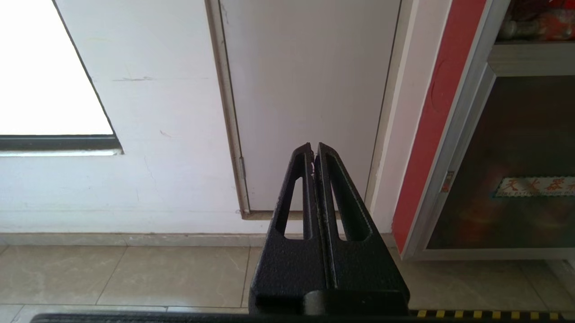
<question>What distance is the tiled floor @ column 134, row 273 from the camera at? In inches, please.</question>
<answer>Roughly 53.3 inches.</answer>
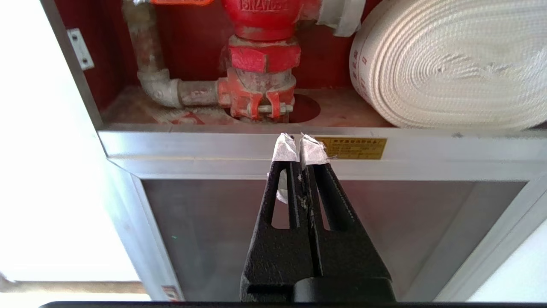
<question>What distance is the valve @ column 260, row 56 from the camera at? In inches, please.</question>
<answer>Roughly 13.1 inches.</answer>
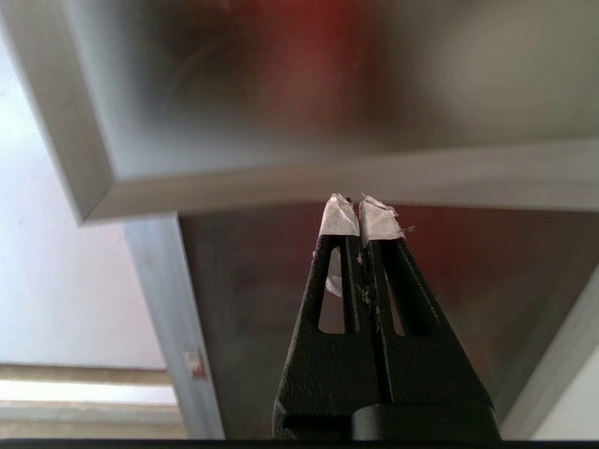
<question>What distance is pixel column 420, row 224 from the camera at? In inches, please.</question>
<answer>Roughly 19.5 inches.</answer>
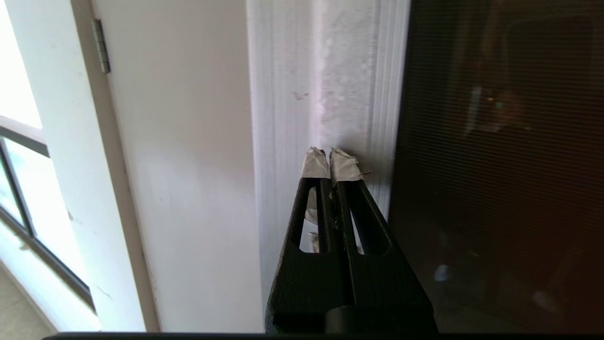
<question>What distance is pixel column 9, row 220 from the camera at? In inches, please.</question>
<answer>Roughly 70.7 inches.</answer>
